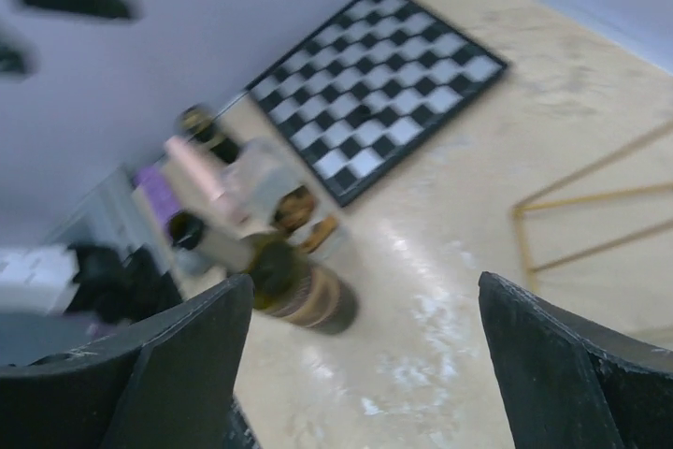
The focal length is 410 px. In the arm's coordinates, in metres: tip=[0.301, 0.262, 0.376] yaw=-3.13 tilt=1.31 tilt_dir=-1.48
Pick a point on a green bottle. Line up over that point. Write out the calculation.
Green bottle: pixel (295, 282)
Going straight down, the gripper lands at: (455, 395)
Gap right in the picture ≈ -0.113 m
Gap up in the picture ≈ 0.079 m
Picture right, in the arm's axes = (cos(yaw), sin(yaw)) = (cos(-3.13), sin(-3.13)) = (-1.000, -0.012)
Picture up, in the arm's axes = (-sin(yaw), cos(yaw)) = (0.012, -1.000)
Move = gap right × picture right + gap up × picture up = -0.113 × (-1.000, -0.012) + 0.079 × (0.012, -1.000) = (0.114, -0.078) m
New position = tip + move = (0.301, 0.262) + (0.114, -0.078) = (0.415, 0.184) m
Length of the move = √(0.114² + (-0.078)²) = 0.138 m
Already lined up (within 0.02 m)? 0.138 ≥ 0.02, so no
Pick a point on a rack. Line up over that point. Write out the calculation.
Rack: pixel (599, 196)
Going straight down, the gripper lands at: (455, 395)
Gap right in the picture ≈ 0.194 m
Gap up in the picture ≈ 0.214 m
Picture right, in the arm's axes = (cos(yaw), sin(yaw)) = (cos(-3.13), sin(-3.13)) = (-1.000, -0.012)
Picture up, in the arm's axes = (-sin(yaw), cos(yaw)) = (0.012, -1.000)
Move = gap right × picture right + gap up × picture up = 0.194 × (-1.000, -0.012) + 0.214 × (0.012, -1.000) = (-0.191, -0.216) m
New position = tip + move = (0.301, 0.262) + (-0.191, -0.216) = (0.110, 0.046) m
Length of the move = √((-0.191)² + (-0.216)²) = 0.288 m
Already lined up (within 0.02 m)? 0.288 ≥ 0.02, so no
